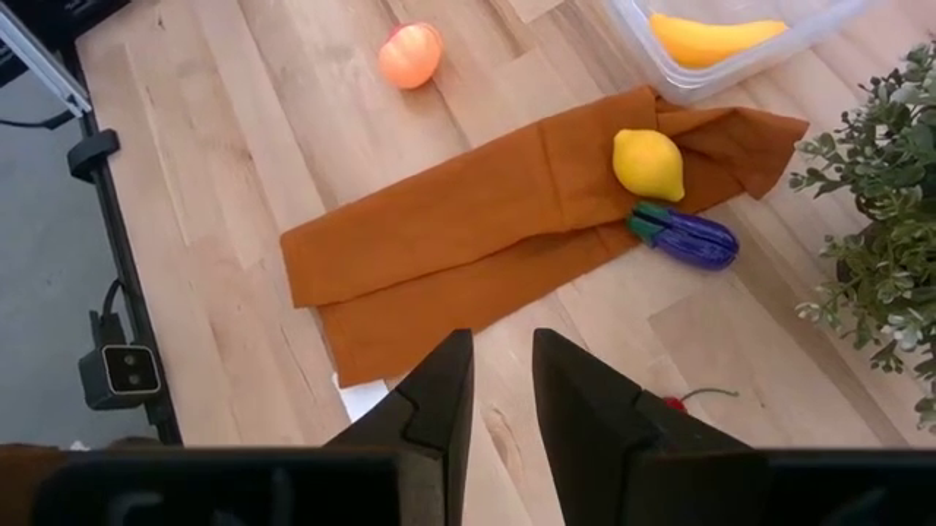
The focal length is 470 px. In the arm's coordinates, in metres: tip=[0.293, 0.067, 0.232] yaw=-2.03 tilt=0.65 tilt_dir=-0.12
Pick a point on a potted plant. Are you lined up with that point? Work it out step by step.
Potted plant: pixel (872, 158)
Where the gripper would land, going straight down: (562, 375)
Error right in the picture ≈ 0.149 m
Error up in the picture ≈ 0.093 m
Picture right, in the arm's axes = (cos(yaw), sin(yaw)) = (cos(-2.03), sin(-2.03)) = (-0.443, -0.896)
Picture up, in the arm's axes = (-sin(yaw), cos(yaw)) = (0.896, -0.443)
Move = error right × picture right + error up × picture up = 0.149 × (-0.443, -0.896) + 0.093 × (0.896, -0.443) = (0.017, -0.175) m
Goal = tip + move = (0.293, 0.067) + (0.017, -0.175) = (0.310, -0.108) m
Distance to move = √(0.017² + (-0.175)²) = 0.176 m
Lined up (within 0.02 m)? 0.176 ≥ 0.02, so no
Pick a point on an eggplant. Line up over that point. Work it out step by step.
Eggplant: pixel (696, 240)
Where the gripper would land, going straight down: (562, 375)
Error right in the picture ≈ 0.095 m
Error up in the picture ≈ 0.088 m
Picture right, in the arm's axes = (cos(yaw), sin(yaw)) = (cos(-2.03), sin(-2.03)) = (-0.443, -0.896)
Picture up, in the arm's axes = (-sin(yaw), cos(yaw)) = (0.896, -0.443)
Move = error right × picture right + error up × picture up = 0.095 × (-0.443, -0.896) + 0.088 × (0.896, -0.443) = (0.037, -0.124) m
Goal = tip + move = (0.293, 0.067) + (0.037, -0.124) = (0.330, -0.057) m
Distance to move = √(0.037² + (-0.124)²) = 0.129 m
Lined up before the move (within 0.02 m)? 0.129 ≥ 0.02, so no
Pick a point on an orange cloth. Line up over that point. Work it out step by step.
Orange cloth: pixel (414, 265)
Where the gripper would land, going straight down: (562, 375)
Error right in the picture ≈ -0.112 m
Error up in the picture ≈ 0.086 m
Picture right, in the arm's axes = (cos(yaw), sin(yaw)) = (cos(-2.03), sin(-2.03)) = (-0.443, -0.896)
Picture up, in the arm's axes = (-sin(yaw), cos(yaw)) = (0.896, -0.443)
Move = error right × picture right + error up × picture up = -0.112 × (-0.443, -0.896) + 0.086 × (0.896, -0.443) = (0.127, 0.062) m
Goal = tip + move = (0.293, 0.067) + (0.127, 0.062) = (0.420, 0.129) m
Distance to move = √(0.127² + 0.062²) = 0.141 m
Lined up before the move (within 0.02 m)? 0.141 ≥ 0.02, so no
